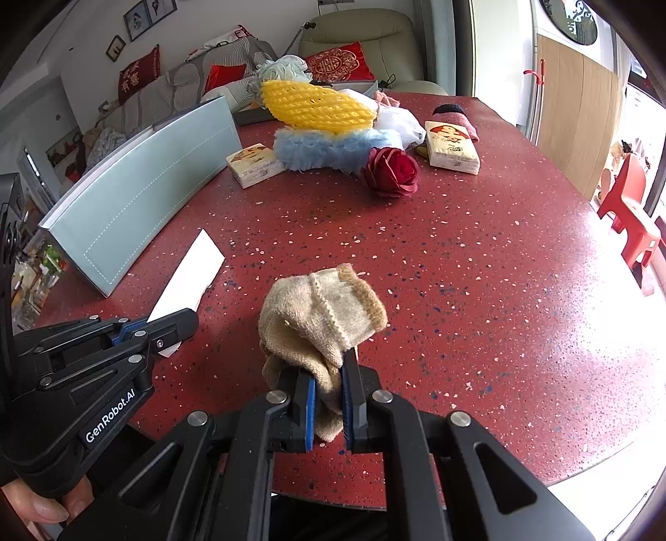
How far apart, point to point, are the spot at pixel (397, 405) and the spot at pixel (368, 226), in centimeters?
14.2 cm

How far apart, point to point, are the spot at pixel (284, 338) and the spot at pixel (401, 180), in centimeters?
15.3 cm

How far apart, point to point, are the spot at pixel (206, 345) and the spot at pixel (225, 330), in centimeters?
1.6 cm

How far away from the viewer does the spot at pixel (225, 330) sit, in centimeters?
14.9 cm

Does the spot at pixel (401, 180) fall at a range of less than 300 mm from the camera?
yes

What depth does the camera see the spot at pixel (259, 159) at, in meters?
0.250 m

